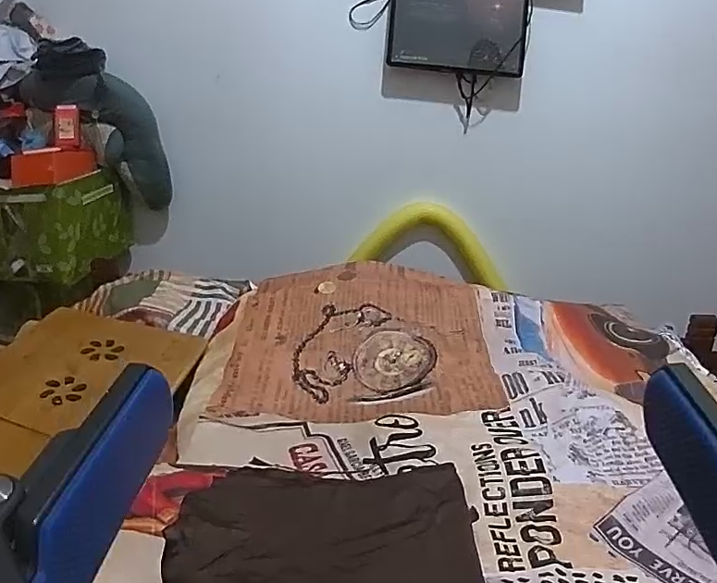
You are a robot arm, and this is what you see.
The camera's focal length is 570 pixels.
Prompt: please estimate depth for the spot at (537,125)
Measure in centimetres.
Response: 159.0 centimetres

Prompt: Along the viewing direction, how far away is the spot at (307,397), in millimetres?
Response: 805 millimetres

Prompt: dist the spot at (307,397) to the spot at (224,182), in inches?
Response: 45.6 inches

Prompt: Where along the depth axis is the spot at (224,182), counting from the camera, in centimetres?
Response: 178.7 centimetres

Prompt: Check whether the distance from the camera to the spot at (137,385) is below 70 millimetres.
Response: no

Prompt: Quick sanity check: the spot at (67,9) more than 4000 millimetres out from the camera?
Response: no

